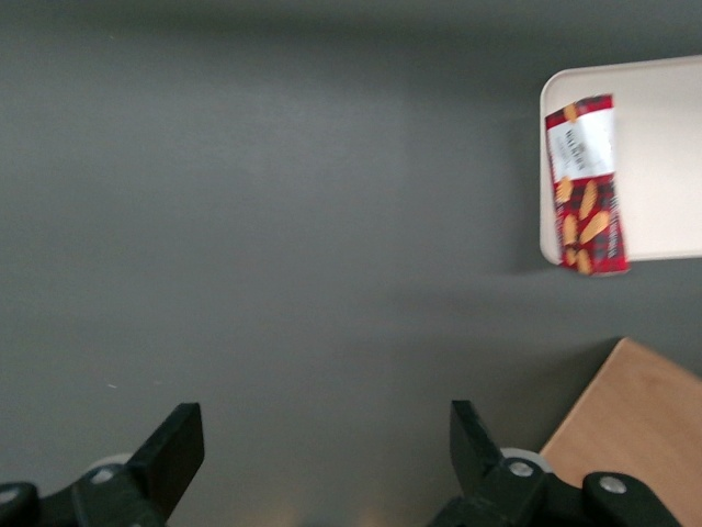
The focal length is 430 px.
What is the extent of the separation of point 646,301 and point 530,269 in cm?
17.7

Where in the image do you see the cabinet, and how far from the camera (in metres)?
[642,428], 0.522 metres

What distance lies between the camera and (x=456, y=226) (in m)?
0.624

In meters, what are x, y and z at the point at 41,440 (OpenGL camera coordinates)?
(-0.554, -0.303, -0.749)

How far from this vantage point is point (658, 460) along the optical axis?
19.05 inches

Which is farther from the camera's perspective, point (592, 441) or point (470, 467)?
point (592, 441)

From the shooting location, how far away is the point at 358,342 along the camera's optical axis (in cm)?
66.9

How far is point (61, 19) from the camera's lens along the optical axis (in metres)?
0.611

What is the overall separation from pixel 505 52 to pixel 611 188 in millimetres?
237

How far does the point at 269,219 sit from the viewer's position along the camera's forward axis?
2.108 feet

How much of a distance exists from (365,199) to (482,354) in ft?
0.975

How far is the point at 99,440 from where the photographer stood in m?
0.741

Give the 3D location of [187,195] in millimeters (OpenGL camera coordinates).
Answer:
(-254, 111, -645)

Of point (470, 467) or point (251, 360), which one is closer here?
point (470, 467)

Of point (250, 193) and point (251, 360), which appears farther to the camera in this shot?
point (251, 360)

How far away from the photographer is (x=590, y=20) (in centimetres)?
56.1

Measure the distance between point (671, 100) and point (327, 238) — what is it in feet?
1.665

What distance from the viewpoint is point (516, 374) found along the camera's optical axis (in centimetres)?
66.0
